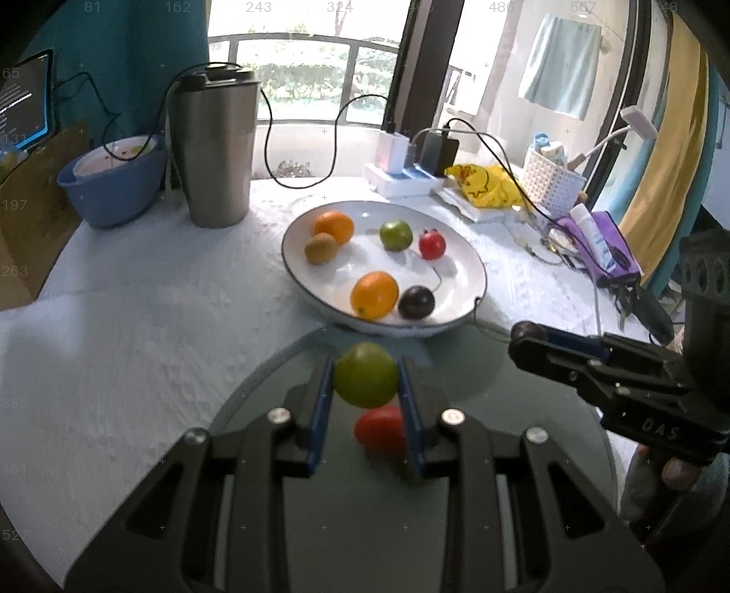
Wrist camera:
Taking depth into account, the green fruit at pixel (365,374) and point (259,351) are 3.9 inches apart.
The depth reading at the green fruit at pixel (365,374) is 4.2 inches.
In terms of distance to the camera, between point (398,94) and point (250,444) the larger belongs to point (398,94).
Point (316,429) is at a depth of 3.0 inches.
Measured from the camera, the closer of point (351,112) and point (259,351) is point (259,351).
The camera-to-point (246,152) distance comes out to 9.2 inches.
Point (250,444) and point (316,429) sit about 0.8 inches from each other.
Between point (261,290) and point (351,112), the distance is 77.5 inches.
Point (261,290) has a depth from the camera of 8.5 inches.
